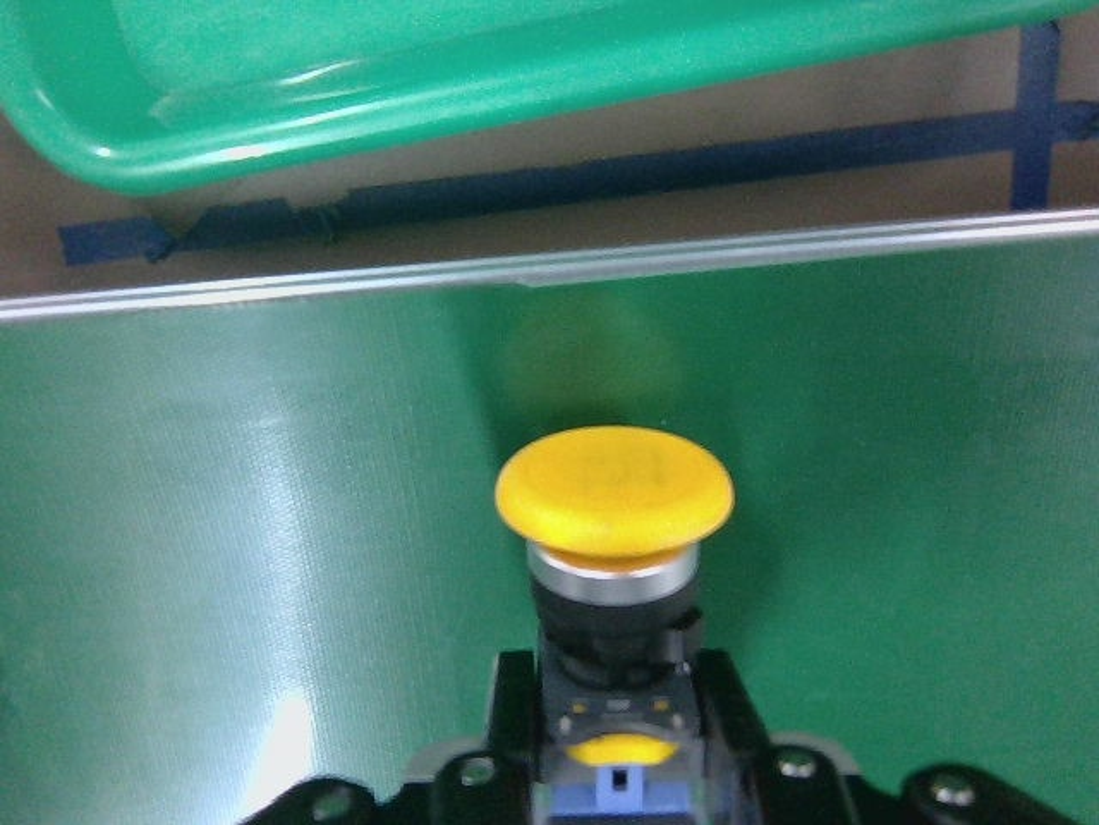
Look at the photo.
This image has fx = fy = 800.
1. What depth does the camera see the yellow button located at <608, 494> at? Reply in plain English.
Roughly 0.135 m.
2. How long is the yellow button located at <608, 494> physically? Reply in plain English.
0.041 m.
